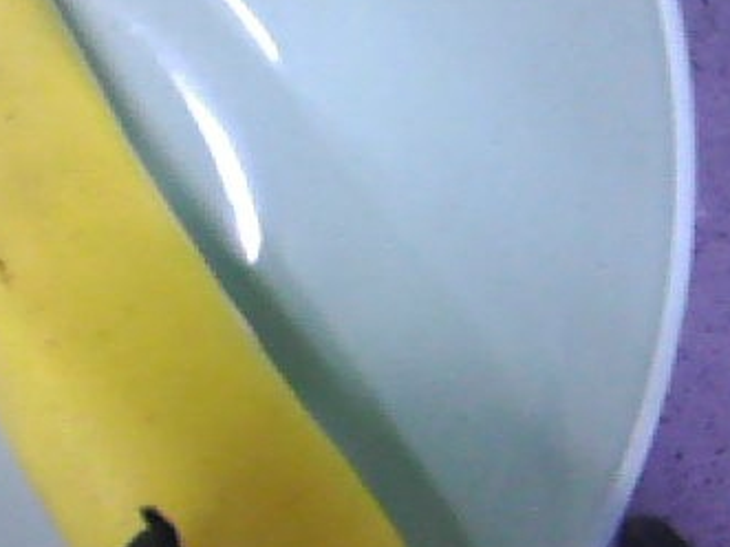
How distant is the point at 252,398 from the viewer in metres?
0.150

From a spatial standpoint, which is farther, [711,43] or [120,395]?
[711,43]

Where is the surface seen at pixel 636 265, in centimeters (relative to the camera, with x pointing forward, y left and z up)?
(16.9, -4.3, 0.1)

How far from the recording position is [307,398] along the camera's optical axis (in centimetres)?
21.1

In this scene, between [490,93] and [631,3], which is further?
[490,93]

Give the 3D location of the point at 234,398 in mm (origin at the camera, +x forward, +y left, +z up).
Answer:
(149, 18, -17)

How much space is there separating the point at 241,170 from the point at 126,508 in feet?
0.286

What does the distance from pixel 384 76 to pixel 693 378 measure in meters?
0.138

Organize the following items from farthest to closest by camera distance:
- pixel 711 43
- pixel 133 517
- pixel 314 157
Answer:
pixel 711 43, pixel 314 157, pixel 133 517

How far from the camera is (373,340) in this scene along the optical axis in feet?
0.674

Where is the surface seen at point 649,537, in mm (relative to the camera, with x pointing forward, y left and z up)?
(108, -29, -27)

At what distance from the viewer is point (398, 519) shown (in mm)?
188

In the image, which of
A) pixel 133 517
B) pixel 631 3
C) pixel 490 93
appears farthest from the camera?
pixel 490 93

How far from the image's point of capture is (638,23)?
168 mm

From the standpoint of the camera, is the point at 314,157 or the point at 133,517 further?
the point at 314,157

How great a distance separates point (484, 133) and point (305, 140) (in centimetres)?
3.8

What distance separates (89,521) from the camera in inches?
5.83

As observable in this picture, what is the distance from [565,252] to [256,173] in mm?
67

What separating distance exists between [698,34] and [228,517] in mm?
213

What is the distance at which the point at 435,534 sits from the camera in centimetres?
18.1

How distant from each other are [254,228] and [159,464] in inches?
3.15

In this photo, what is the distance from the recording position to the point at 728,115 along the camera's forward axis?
11.74 inches

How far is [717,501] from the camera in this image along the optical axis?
0.963 ft
